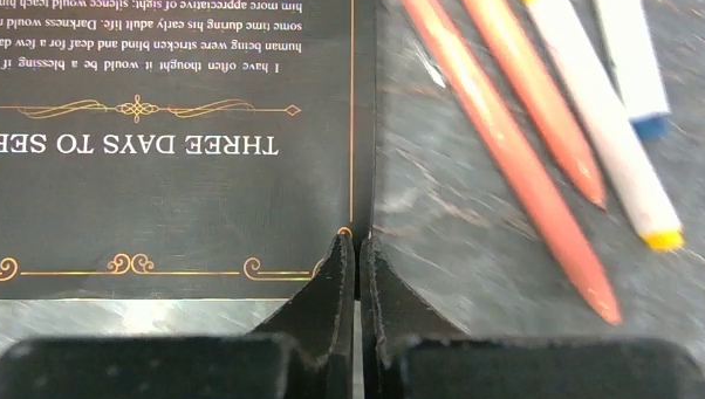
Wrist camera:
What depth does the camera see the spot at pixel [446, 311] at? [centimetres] 16.4 centimetres
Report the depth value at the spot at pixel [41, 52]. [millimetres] 165 millimetres
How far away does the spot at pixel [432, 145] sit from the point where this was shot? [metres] 0.167 metres
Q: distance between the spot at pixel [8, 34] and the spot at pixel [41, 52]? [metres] 0.012 metres
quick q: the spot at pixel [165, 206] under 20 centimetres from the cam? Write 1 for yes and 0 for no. 1
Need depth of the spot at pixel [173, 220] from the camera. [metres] 0.163 metres
